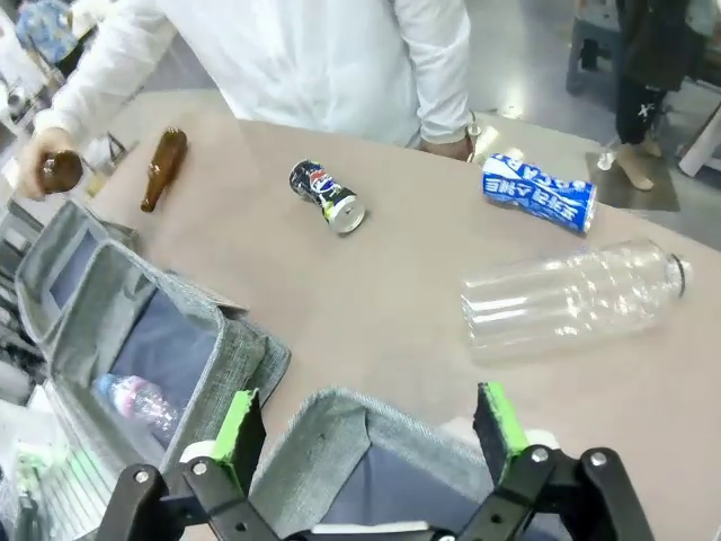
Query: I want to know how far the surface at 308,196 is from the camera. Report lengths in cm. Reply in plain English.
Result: The range from the camera to the surface at 308,196 is 51.6 centimetres.
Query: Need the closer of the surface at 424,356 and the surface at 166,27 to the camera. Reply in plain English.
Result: The surface at 424,356 and the surface at 166,27 differ in depth, and the closer of them is the surface at 424,356.
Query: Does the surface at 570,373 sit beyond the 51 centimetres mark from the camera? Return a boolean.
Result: False
